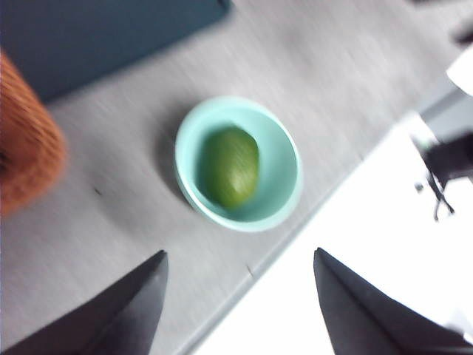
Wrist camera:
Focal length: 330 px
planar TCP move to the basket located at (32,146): Left: 15 cm, up: 1 cm
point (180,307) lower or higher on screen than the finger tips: Lower
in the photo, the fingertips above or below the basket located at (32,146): Below
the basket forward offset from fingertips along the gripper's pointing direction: 12 cm
